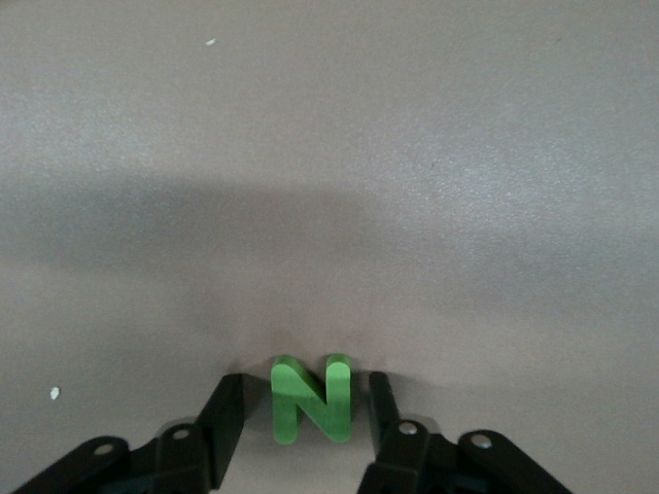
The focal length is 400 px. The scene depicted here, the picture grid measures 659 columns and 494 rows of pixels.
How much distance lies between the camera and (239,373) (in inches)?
6.10

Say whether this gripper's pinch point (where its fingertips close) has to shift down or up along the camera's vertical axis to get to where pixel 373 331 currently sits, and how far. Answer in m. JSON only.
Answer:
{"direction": "up", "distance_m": 0.028}

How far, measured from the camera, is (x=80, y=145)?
145 millimetres

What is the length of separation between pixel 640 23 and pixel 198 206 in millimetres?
173

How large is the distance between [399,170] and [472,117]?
0.107ft

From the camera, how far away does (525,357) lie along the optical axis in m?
0.155

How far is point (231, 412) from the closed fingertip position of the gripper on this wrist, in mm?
35

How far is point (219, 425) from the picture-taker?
0.412 feet

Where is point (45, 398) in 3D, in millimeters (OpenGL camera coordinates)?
(-113, -59, -156)

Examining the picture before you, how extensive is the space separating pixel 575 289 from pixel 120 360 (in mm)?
178

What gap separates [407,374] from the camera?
0.156 metres

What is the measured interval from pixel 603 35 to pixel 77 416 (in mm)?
245

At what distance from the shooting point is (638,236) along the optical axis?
0.150m

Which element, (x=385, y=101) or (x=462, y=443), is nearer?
(x=462, y=443)

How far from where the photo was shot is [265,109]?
0.472ft

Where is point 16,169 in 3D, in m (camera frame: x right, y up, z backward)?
(-0.116, 0.029, -0.145)

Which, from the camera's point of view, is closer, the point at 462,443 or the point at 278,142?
the point at 462,443

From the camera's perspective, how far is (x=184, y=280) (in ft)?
0.494

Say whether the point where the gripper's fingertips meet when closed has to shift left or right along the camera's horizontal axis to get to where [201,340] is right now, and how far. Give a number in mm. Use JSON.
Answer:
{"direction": "left", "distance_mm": 40}

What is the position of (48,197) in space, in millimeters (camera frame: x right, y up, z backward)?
(-105, 19, -147)

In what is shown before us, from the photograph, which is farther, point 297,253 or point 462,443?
point 297,253

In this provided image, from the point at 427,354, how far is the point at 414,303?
21 mm

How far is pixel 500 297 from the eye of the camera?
15.3 cm

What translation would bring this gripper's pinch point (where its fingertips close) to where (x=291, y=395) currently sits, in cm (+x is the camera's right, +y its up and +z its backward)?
(-0.4, 0.5, 1.5)

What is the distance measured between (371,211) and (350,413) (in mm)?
76
